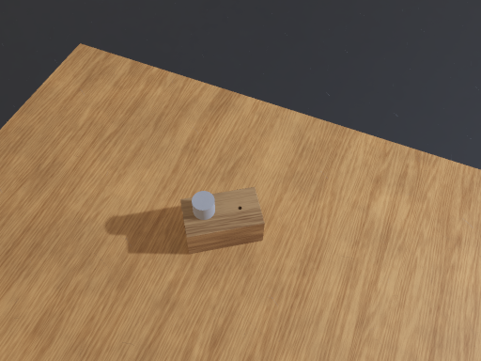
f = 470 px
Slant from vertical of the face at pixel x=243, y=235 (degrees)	0
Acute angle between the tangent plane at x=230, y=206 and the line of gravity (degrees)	90
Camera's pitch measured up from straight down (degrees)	34
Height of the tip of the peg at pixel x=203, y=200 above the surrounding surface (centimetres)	2
